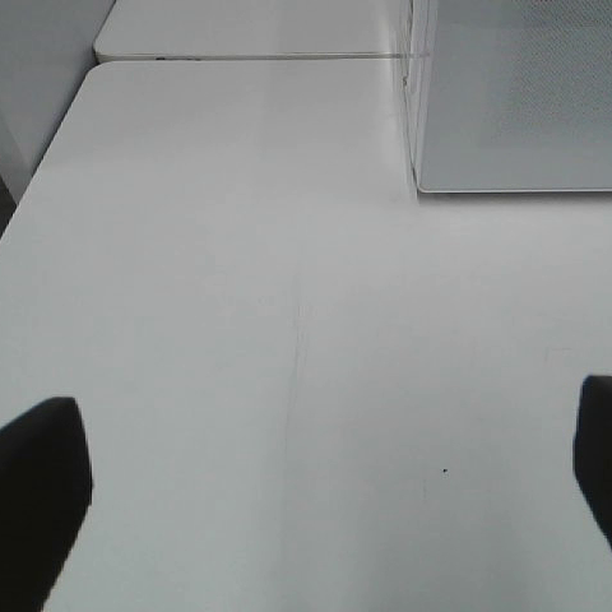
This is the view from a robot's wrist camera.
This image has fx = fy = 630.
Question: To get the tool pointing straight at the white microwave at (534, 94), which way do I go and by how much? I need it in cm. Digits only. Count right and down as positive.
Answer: (15.2, -3.3)

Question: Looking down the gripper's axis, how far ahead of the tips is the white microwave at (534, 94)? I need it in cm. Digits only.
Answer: 37.8

